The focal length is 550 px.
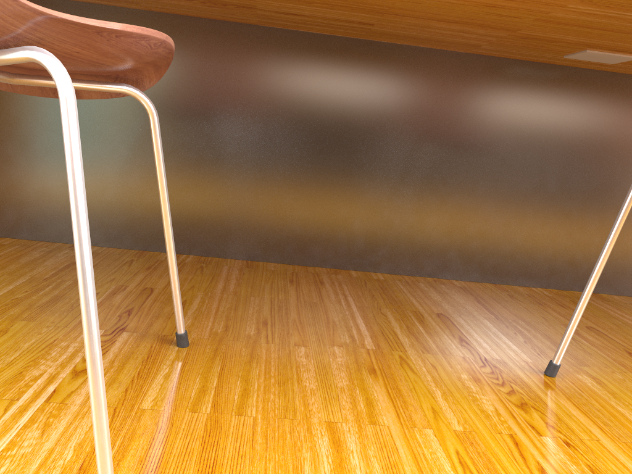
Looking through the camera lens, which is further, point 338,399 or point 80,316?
point 80,316

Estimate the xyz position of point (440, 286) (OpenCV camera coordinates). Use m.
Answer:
(0.30, 0.12, 1.33)

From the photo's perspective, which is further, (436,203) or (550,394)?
(436,203)

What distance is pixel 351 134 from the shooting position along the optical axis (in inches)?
52.1

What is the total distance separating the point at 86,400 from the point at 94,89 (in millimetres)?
363

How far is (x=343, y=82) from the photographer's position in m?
1.30

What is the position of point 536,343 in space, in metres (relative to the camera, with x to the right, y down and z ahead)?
(0.40, 0.19, 0.99)

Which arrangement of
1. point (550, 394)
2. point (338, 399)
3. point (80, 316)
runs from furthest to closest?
1. point (80, 316)
2. point (550, 394)
3. point (338, 399)

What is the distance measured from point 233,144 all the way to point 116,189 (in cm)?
30

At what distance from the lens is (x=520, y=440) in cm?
64

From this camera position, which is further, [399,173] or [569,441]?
[399,173]

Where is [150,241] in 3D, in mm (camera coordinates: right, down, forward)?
(-405, 10, 1336)

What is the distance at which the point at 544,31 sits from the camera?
1002 mm

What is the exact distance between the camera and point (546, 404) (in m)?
0.75

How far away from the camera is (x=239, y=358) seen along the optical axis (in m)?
0.78

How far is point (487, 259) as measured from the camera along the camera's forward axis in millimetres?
1405

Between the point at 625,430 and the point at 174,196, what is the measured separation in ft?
3.36

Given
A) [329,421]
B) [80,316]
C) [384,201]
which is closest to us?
[329,421]

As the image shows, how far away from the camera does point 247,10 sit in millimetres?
1114

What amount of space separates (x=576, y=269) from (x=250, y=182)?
0.87 m

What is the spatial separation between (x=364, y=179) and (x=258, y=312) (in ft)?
1.66

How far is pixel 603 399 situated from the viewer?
79cm

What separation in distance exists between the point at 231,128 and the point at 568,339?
0.86 metres
